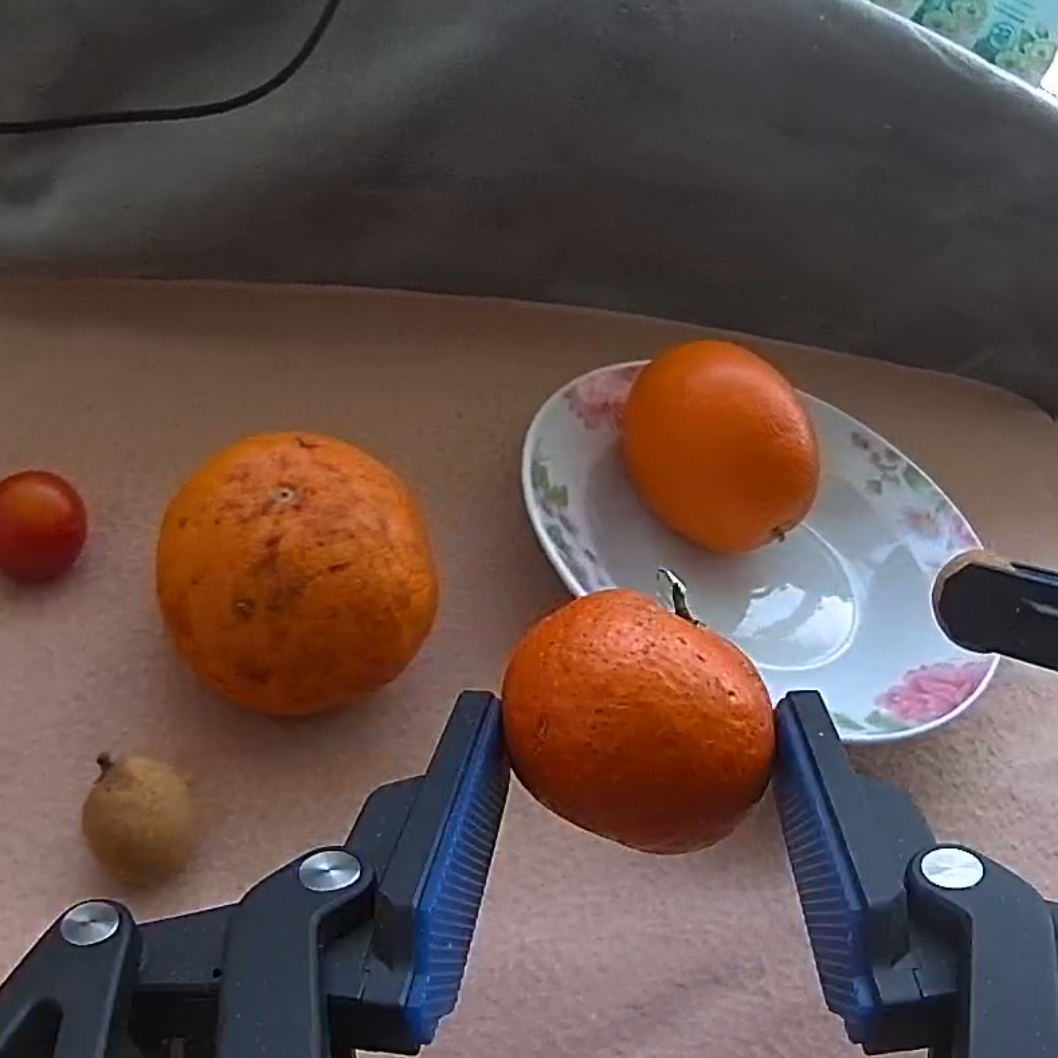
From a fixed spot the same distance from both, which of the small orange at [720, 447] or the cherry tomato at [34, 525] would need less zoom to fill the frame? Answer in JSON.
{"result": "the small orange"}

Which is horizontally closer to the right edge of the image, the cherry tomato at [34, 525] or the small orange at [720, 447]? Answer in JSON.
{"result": "the small orange"}

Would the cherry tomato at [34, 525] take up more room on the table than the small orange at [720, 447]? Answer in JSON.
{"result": "no"}

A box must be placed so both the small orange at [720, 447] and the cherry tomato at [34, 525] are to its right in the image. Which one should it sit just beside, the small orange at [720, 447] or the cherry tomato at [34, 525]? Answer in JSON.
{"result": "the cherry tomato"}

